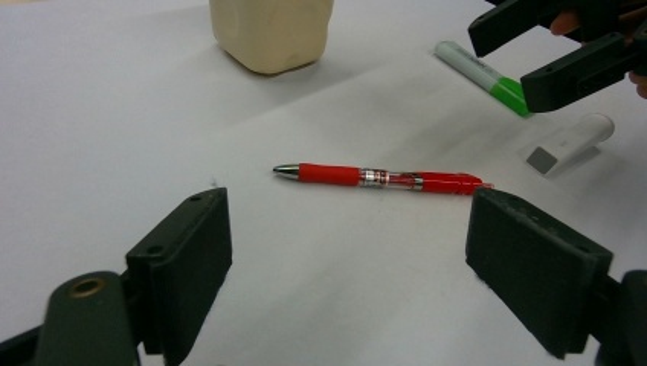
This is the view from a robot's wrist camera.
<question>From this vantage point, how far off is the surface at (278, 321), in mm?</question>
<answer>154mm.</answer>
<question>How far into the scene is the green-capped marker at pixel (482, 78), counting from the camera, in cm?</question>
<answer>32.6cm.</answer>
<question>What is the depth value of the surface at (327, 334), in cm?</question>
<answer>15.3cm.</answer>
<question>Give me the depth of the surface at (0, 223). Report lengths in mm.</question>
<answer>164mm.</answer>
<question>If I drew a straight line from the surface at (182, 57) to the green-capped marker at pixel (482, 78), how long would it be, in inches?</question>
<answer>11.2in.</answer>
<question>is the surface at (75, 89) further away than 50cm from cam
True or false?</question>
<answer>False.</answer>
